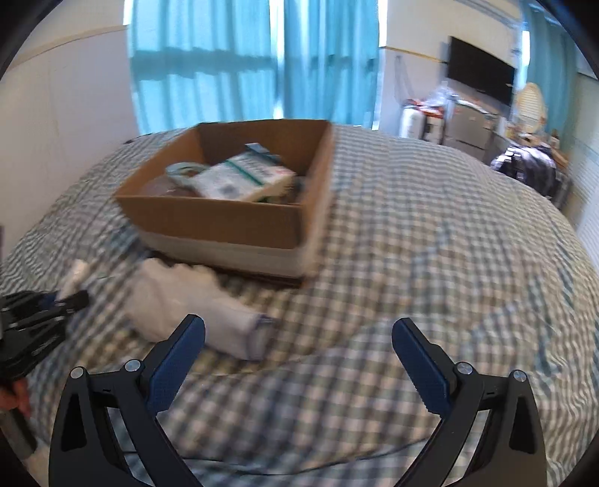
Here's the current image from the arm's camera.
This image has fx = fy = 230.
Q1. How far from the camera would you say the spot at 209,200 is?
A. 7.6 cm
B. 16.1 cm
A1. B.

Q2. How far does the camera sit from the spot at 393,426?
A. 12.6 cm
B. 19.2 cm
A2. A.

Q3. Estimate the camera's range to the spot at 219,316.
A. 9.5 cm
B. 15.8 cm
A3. B.

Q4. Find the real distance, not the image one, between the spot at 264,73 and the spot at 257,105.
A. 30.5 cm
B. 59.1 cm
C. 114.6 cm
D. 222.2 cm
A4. A.

